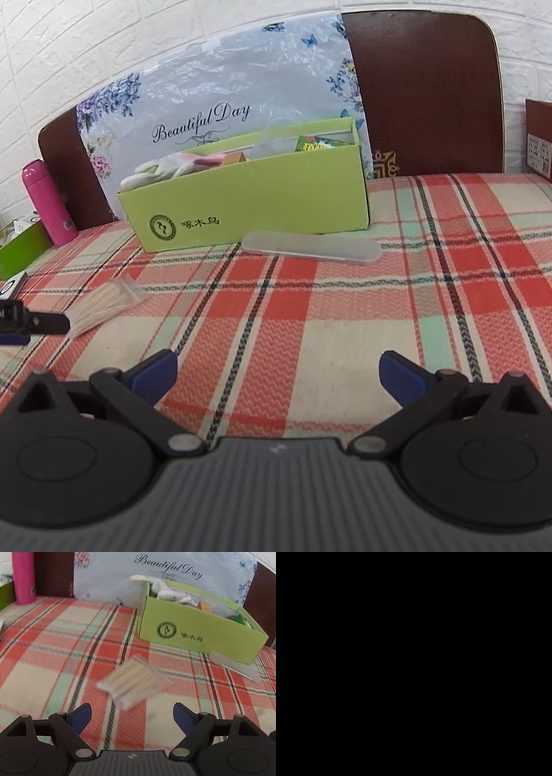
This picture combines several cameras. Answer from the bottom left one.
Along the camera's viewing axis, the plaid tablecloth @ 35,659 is 0.221 m out.
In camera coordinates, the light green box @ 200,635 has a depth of 0.288 m.
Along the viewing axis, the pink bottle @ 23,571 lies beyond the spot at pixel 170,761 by 0.243 m.
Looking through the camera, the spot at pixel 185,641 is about 0.301 m away.
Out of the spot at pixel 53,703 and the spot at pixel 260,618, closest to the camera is the spot at pixel 53,703.
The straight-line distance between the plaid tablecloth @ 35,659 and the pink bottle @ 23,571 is 0.283 m.
